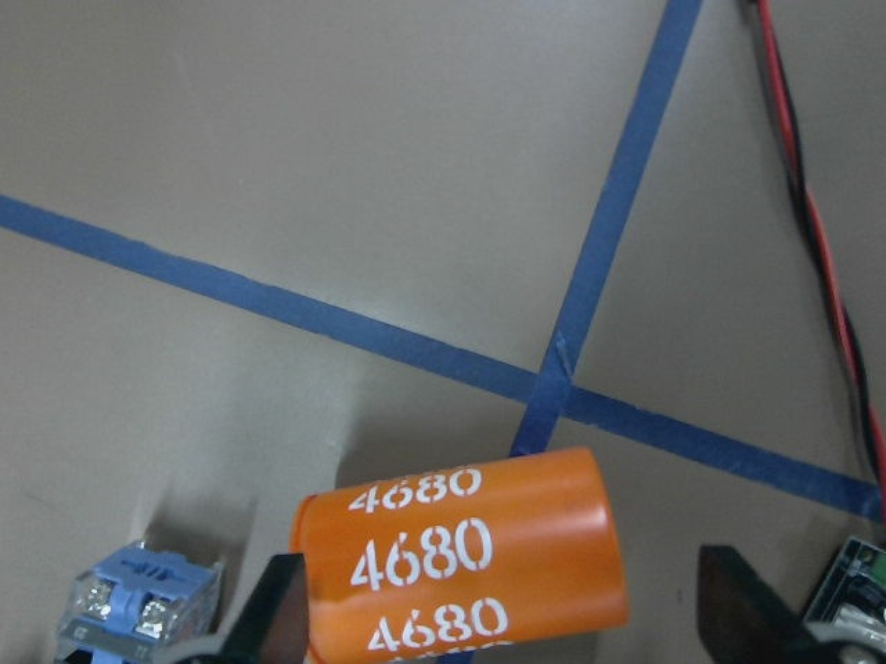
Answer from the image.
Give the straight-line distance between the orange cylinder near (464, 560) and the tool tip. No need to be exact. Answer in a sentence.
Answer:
The separation between the fingertips and the orange cylinder near (464, 560) measures 12mm.
